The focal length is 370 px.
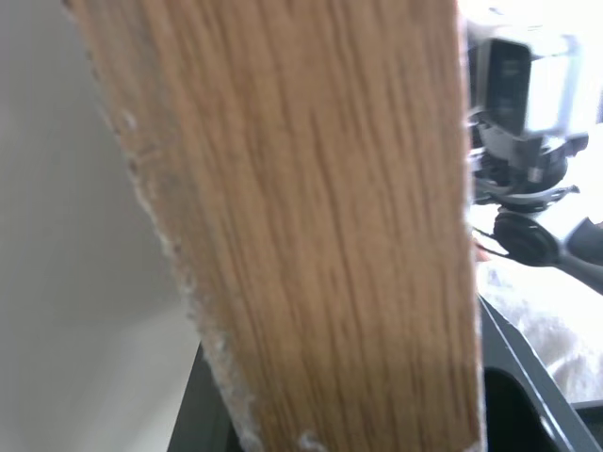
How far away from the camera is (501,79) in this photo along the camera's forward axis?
160 millimetres

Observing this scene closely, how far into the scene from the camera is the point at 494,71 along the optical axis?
0.162m

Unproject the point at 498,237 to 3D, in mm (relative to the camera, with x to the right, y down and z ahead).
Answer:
(196, 10, 366)

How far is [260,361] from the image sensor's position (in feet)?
0.184

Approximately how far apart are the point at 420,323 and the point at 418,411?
15 millimetres

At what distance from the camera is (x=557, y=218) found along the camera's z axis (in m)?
0.323

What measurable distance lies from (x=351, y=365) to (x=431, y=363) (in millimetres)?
12

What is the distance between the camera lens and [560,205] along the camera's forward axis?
12.68 inches

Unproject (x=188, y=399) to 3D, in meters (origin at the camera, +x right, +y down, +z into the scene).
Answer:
(-0.021, 0.032, 0.067)

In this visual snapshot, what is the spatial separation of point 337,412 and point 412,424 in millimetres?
12

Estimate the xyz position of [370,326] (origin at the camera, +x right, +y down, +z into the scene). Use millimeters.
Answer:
(10, 15, 54)

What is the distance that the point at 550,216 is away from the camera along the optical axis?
0.323 meters

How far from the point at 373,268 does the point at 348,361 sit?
0.015m

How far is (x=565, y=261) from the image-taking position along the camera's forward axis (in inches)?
12.99

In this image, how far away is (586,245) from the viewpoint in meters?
0.322

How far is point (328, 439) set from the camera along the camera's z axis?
5.9 cm
